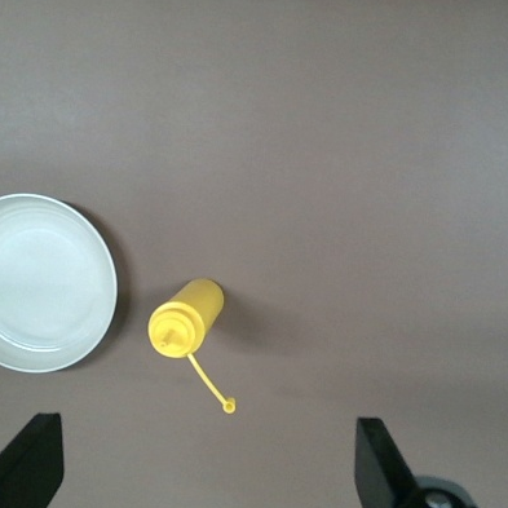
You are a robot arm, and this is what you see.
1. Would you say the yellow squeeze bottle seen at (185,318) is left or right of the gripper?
Left.
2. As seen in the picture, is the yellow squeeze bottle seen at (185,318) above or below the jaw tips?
The yellow squeeze bottle seen at (185,318) appears above the jaw tips in the picture.
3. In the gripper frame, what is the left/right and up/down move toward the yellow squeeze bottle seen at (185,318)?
Shift 3.6 cm left and 2.6 cm down.
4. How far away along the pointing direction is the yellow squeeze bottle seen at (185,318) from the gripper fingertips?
23.9 cm more.
